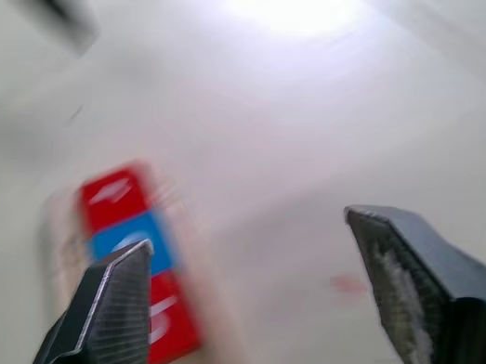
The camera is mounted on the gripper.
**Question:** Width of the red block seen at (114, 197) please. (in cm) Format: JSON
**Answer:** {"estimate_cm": 2.9}

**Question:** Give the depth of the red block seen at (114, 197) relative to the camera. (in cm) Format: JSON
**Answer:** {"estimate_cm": 15.4}

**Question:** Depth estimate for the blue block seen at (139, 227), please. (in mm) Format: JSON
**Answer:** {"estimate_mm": 146}

